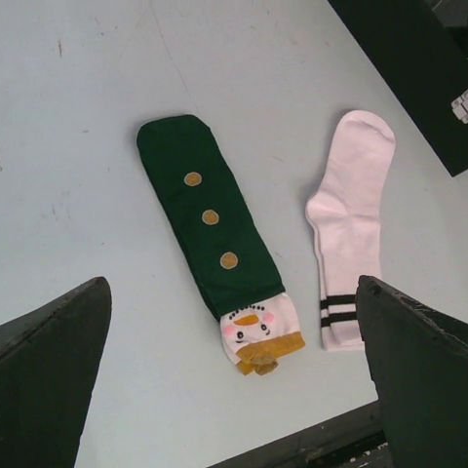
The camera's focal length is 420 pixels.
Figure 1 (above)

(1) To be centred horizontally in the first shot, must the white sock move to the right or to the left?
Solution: left
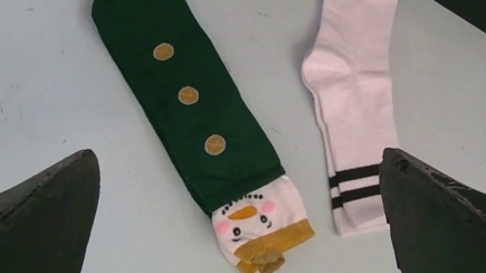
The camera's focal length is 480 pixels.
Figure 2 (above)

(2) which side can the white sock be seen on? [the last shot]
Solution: right
